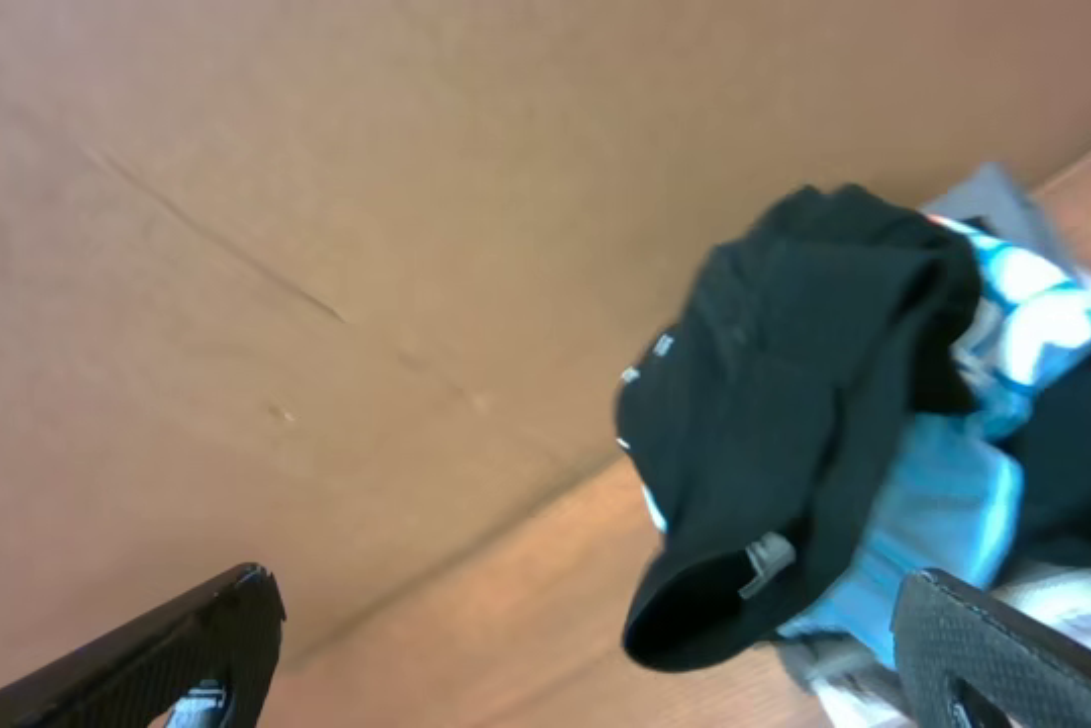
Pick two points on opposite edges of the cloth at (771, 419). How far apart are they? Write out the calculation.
Physical size ≈ 20.3 cm
Endpoints: (634, 595), (928, 221)
Size in the image = √((928 - 634)² + (595 - 221)²) = 476 px
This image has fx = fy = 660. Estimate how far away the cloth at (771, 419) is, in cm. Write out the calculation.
Distance = focal length · physical size / size in the image = 660 · 20.3 / 476 = 28.1 cm
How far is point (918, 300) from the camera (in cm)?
24.3
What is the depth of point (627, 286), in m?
0.504
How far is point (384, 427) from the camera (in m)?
0.542
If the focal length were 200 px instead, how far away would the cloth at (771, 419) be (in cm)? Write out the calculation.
Distance = focal length · physical size / size in the image = 200 · 20.3 / 476 = 8.5 cm
